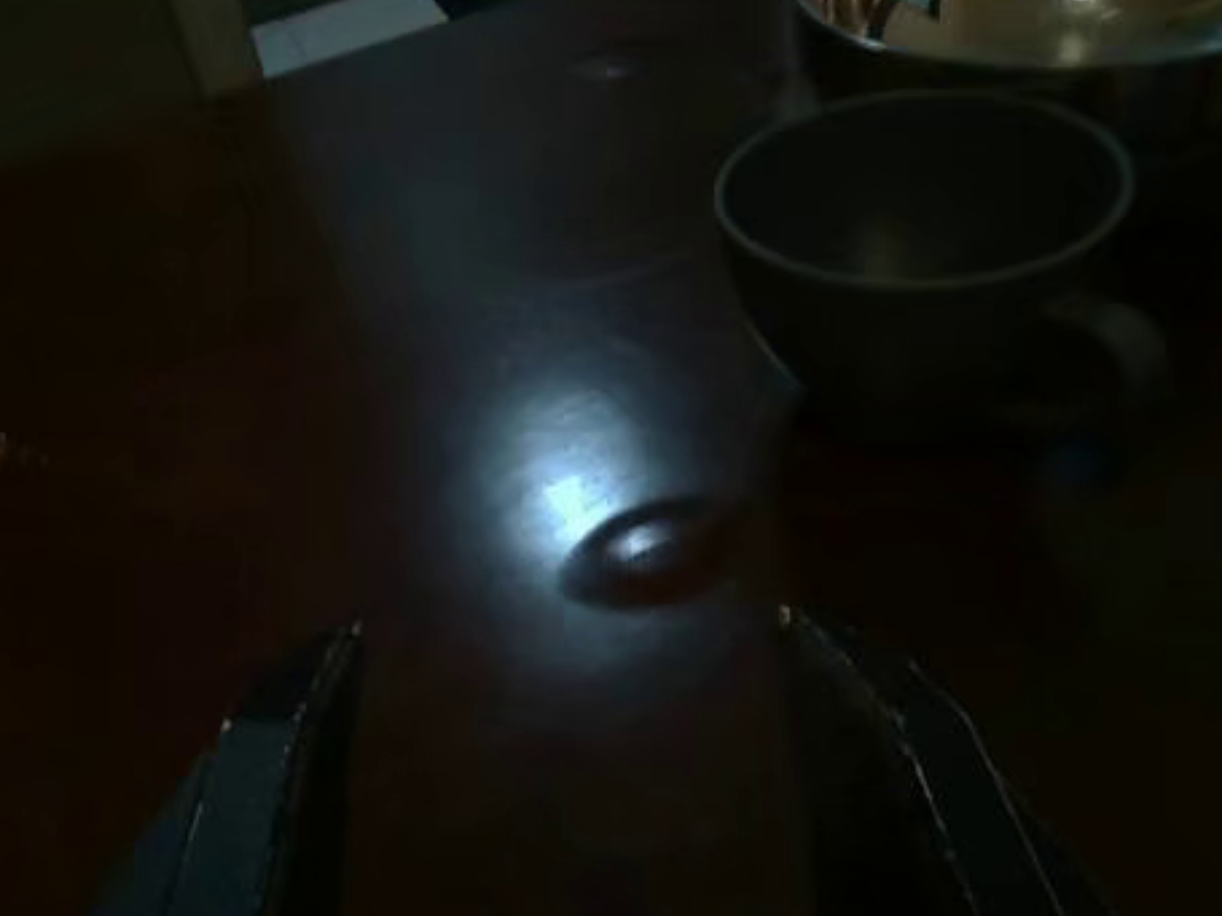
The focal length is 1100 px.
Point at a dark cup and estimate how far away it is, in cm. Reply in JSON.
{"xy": [917, 237], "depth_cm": 31.9}
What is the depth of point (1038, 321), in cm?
25.0
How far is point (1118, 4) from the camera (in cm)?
37.6
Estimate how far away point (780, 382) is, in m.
0.32
